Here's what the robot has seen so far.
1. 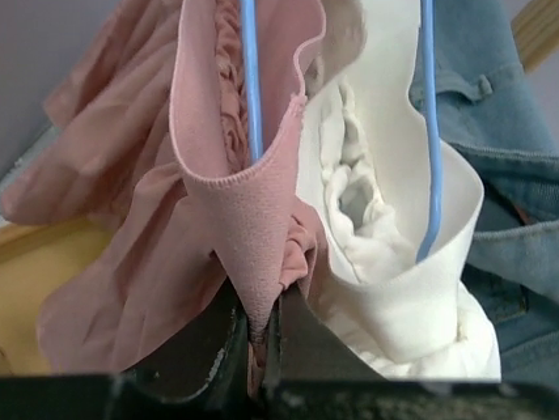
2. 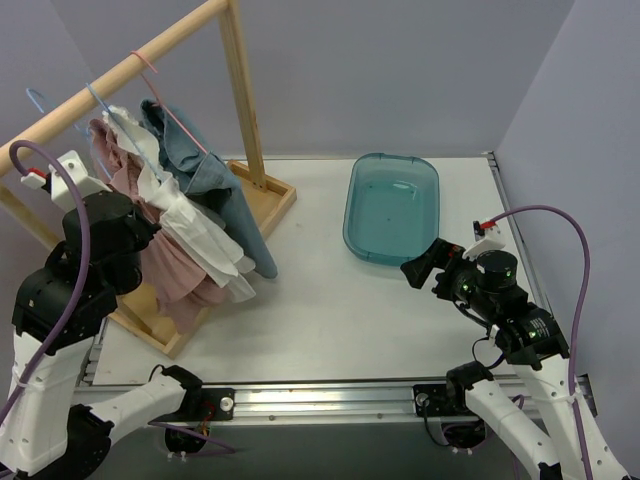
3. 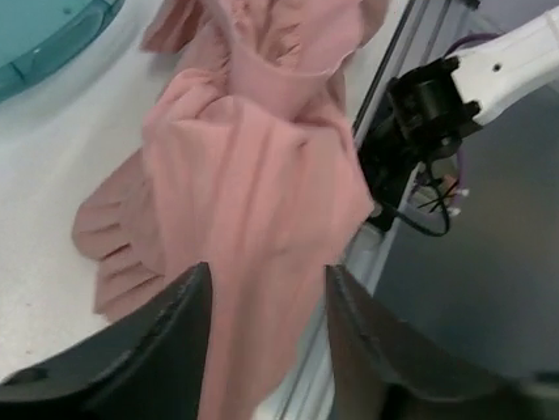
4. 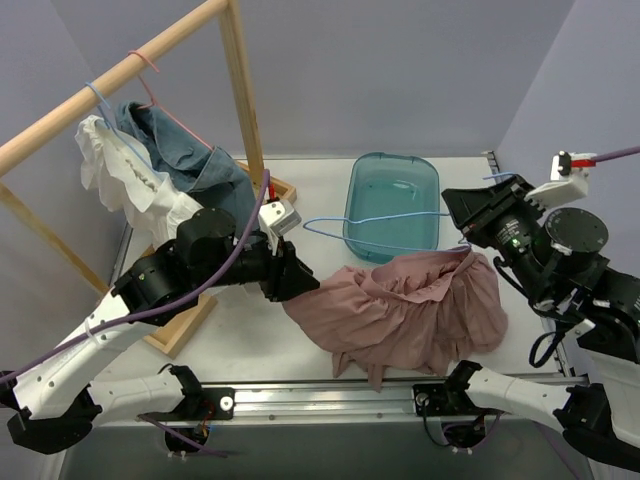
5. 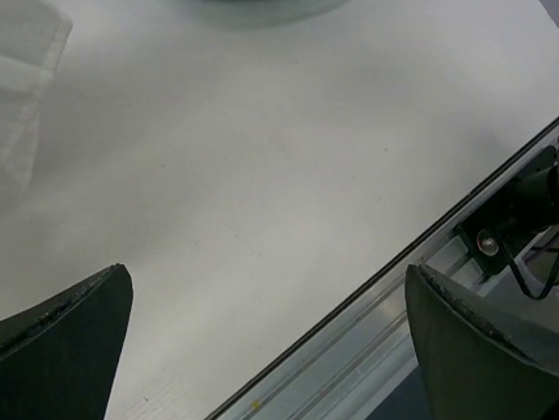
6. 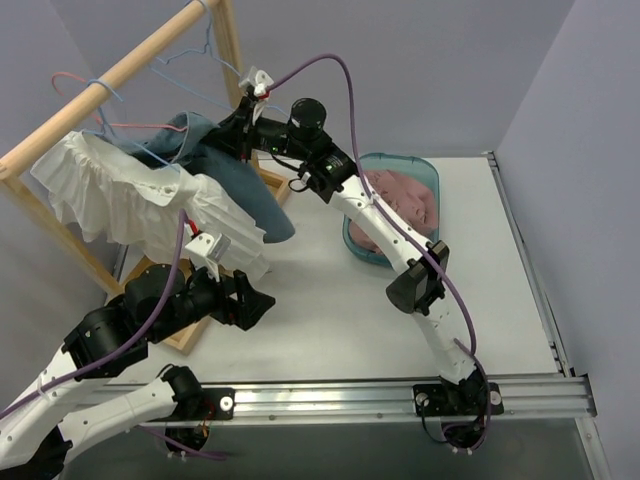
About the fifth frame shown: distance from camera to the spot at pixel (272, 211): 48.1 centimeters
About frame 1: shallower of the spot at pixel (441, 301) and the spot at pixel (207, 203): the spot at pixel (207, 203)
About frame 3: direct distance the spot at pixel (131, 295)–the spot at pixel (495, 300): 42.0 centimeters
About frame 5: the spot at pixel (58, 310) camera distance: 10.7 centimeters
